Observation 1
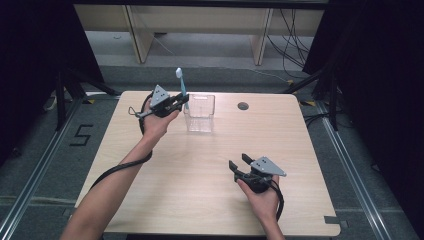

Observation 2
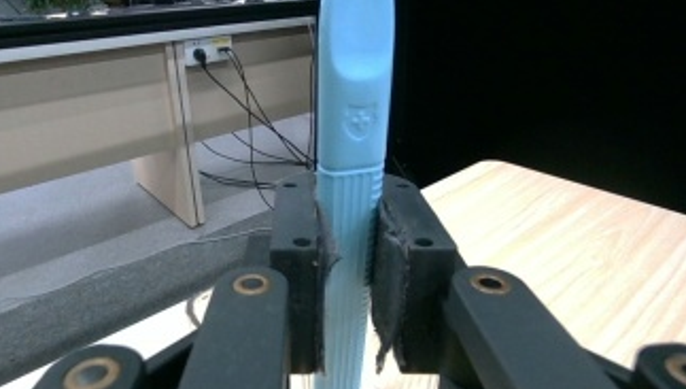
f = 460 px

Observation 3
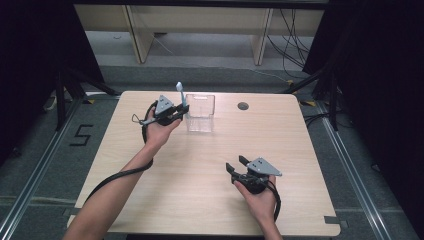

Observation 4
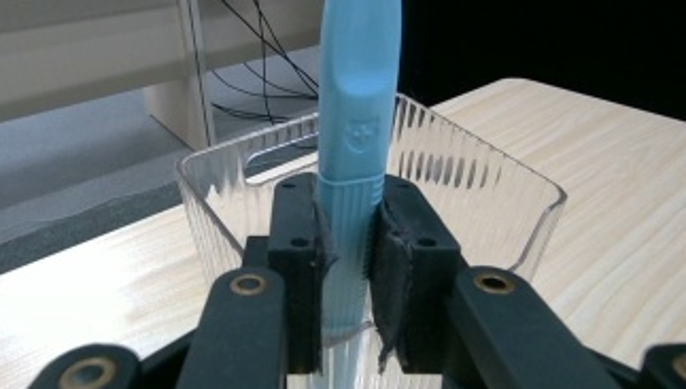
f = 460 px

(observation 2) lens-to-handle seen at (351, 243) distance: 9.6 cm
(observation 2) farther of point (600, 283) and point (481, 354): point (600, 283)
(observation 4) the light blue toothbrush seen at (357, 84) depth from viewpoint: 8.1 cm
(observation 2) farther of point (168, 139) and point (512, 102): point (168, 139)
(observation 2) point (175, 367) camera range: 6.6 cm
